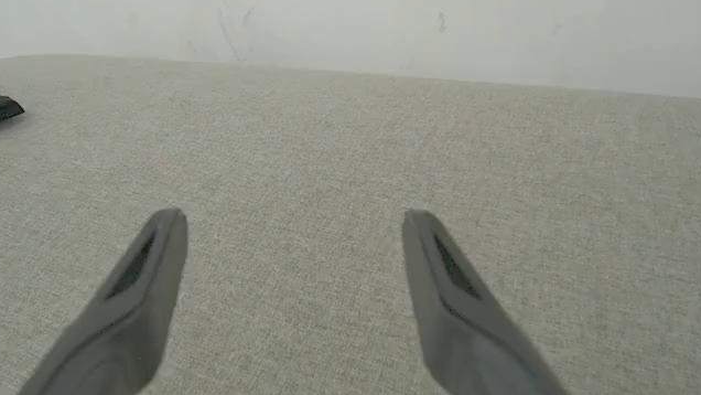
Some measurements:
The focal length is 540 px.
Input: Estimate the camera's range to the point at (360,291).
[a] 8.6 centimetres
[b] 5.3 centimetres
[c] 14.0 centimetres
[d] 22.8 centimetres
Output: [d]
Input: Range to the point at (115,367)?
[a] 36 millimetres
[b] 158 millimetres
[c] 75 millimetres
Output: [c]
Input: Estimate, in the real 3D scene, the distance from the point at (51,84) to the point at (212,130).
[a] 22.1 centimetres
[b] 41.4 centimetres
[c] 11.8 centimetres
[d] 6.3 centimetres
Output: [a]
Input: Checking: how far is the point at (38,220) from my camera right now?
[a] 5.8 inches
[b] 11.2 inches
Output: [b]
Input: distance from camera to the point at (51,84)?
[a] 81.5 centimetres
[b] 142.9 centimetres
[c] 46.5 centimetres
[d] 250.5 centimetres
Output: [c]
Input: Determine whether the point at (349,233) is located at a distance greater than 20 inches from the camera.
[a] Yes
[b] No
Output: [b]
